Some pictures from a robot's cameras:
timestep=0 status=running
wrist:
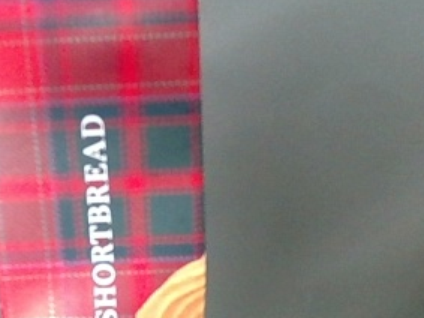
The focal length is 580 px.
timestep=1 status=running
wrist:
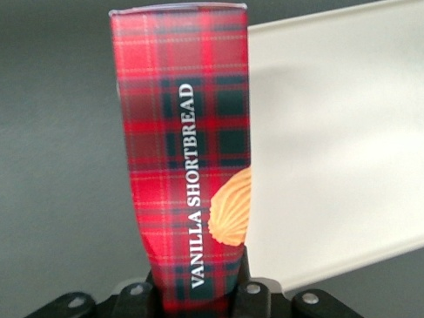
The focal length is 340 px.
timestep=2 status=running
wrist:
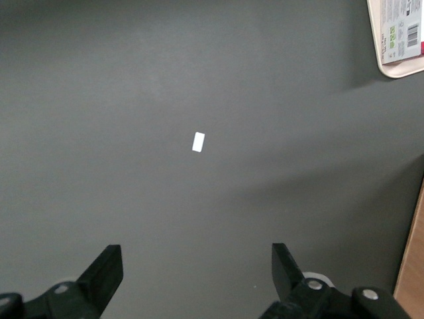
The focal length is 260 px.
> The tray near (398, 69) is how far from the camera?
46.5cm.
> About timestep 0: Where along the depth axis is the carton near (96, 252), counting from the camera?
10.2cm.
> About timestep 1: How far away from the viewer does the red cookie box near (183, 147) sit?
10.2cm.
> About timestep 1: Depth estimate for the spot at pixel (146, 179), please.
10.5cm.
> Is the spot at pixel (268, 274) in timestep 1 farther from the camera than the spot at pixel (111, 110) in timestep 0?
Yes.
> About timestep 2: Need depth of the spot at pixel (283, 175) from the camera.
52.4cm.
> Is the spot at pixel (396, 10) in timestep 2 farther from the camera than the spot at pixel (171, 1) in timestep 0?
Yes.
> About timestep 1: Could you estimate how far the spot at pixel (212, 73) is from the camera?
9.5cm.
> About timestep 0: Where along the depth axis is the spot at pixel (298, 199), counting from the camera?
48.5cm.
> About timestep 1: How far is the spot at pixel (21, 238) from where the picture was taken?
33.0cm.
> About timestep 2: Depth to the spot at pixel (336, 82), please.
47.7cm.
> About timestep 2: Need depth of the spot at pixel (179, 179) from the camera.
53.9cm.
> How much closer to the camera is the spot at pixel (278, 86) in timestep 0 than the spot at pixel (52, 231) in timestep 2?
12.0cm.
